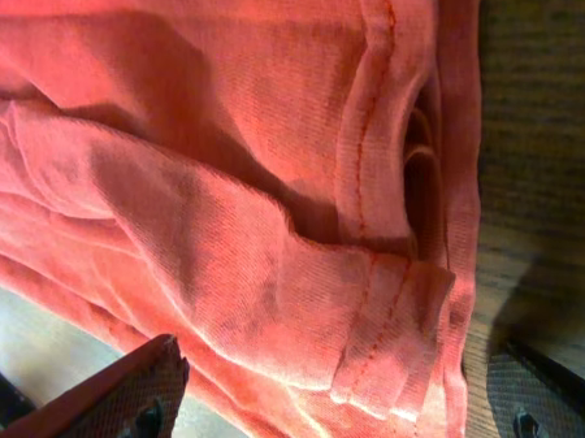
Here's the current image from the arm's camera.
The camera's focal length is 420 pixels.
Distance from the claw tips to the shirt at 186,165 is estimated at 6 centimetres.
